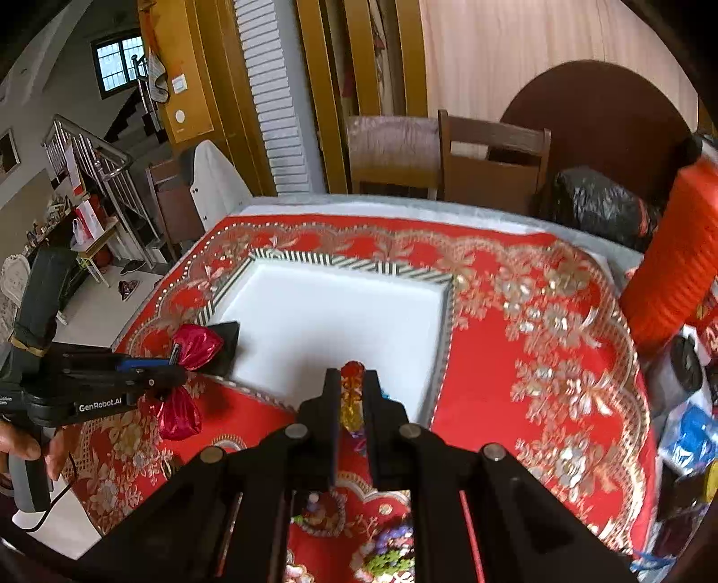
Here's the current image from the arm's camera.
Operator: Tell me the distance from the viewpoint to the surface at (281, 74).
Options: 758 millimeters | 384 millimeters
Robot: 758 millimeters
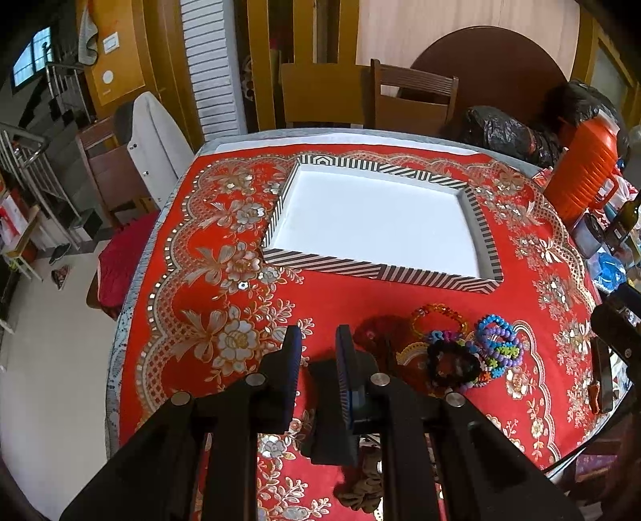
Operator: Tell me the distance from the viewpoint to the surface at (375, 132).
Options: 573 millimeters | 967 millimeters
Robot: 573 millimeters
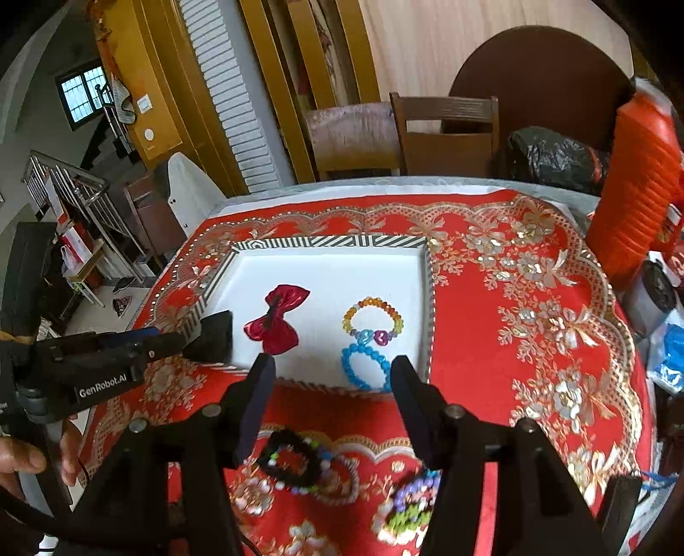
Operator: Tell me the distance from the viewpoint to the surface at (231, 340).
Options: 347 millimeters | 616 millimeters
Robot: 347 millimeters
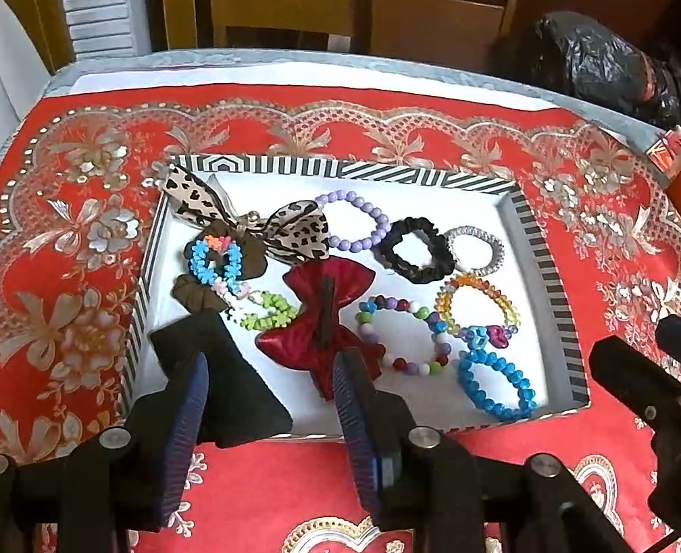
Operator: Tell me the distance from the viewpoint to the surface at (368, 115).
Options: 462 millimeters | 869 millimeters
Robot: 462 millimeters
